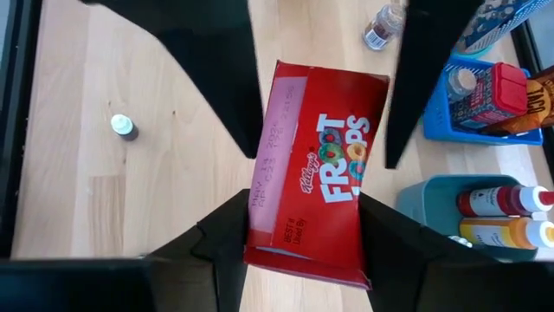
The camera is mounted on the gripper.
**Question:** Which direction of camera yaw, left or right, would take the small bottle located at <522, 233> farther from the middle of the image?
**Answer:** left

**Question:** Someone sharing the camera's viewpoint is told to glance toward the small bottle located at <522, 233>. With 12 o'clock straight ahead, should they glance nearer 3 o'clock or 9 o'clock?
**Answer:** 3 o'clock

